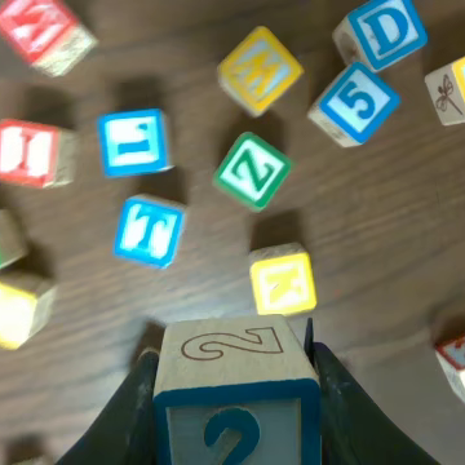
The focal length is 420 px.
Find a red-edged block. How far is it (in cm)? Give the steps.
Position in the image: (35, 147)
Opposite edges: (28, 185), (38, 125)
Apparent size = sqrt((38 - 28)**2 + (185 - 125)**2) = 61 px
True size ~ 3.1 cm
Depth = focal length * true size / apparent size = 420 * 3.1 / 61 = 21.3 cm
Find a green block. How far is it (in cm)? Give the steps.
Position in the image: (256, 167)
Opposite edges: (235, 197), (270, 145)
Apparent size = sqrt((270 - 235)**2 + (197 - 145)**2) = 63 px
True size ~ 3.1 cm
Depth = focal length * true size / apparent size = 420 * 3.1 / 63 = 20.7 cm
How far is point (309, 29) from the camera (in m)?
0.230
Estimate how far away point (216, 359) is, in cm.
8.1
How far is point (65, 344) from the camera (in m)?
0.258
